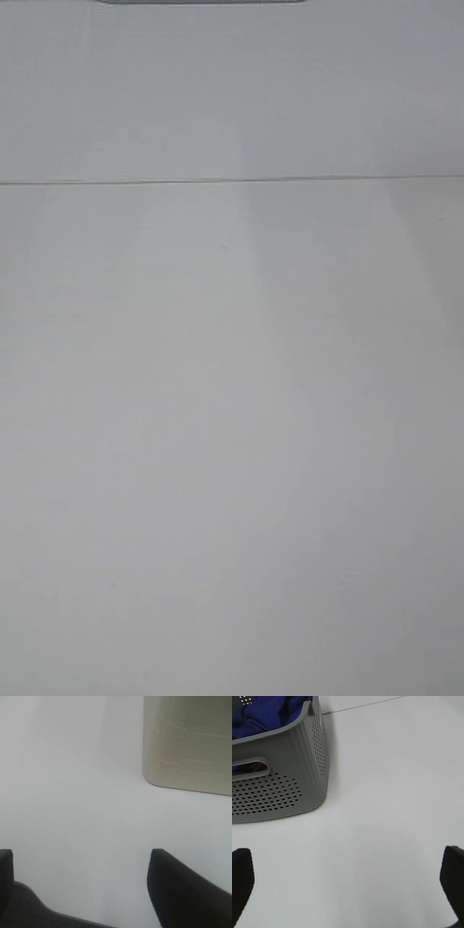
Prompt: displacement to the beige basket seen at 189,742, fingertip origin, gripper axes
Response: 15.1 centimetres right, 3.3 centimetres up and 23.1 centimetres forward.

